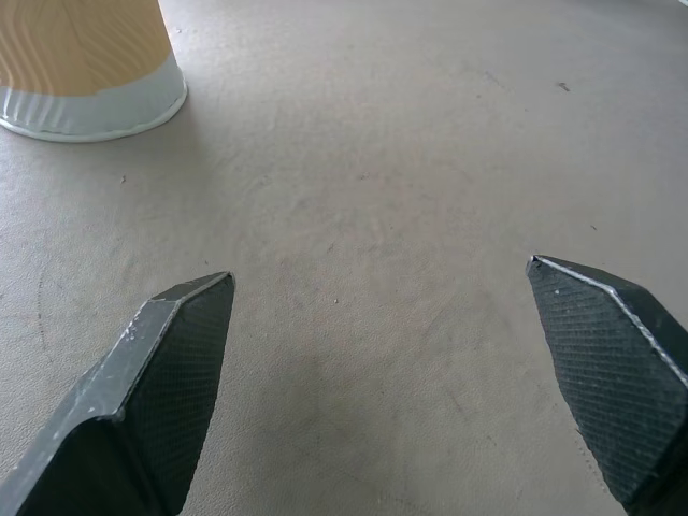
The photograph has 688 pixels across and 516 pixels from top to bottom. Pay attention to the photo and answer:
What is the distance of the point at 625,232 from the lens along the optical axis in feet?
0.51

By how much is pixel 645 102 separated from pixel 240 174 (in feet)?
0.69

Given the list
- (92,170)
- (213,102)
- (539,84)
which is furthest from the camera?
(539,84)

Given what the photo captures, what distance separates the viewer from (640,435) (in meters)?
0.06

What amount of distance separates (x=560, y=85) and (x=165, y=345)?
0.23m

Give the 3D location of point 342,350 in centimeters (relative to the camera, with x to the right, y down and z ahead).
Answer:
(-0.1, 2.5, 11.6)

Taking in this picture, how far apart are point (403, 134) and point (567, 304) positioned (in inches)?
4.55

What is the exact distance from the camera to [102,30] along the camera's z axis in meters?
0.14

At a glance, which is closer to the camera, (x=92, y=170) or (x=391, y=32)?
(x=92, y=170)

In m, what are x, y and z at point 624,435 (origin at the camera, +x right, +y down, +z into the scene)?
(0.044, 0.028, 0.067)

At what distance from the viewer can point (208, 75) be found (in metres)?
0.20

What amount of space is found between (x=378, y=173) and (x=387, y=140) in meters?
0.02

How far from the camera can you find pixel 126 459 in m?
0.06

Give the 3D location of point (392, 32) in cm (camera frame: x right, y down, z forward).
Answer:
(2.7, -12.9, 23.9)

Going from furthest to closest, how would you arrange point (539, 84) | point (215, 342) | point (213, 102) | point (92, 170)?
point (539, 84)
point (213, 102)
point (92, 170)
point (215, 342)

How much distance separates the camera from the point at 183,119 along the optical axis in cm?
17.2

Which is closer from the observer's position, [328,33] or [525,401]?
[525,401]

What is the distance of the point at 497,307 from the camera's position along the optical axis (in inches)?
5.16

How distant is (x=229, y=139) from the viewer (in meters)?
0.17

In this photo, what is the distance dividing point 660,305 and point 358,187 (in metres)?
0.11

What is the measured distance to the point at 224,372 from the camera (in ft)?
0.35

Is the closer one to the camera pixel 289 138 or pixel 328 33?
pixel 289 138

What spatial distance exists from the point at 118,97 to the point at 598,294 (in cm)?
16.4
